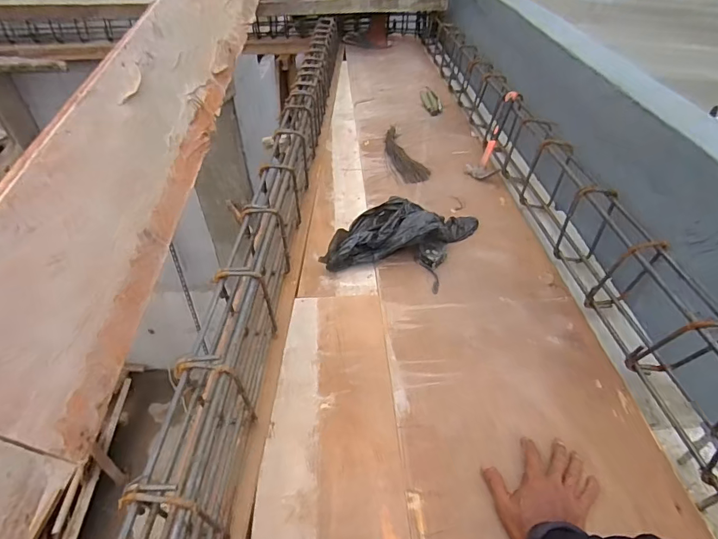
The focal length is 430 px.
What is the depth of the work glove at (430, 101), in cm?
162.5
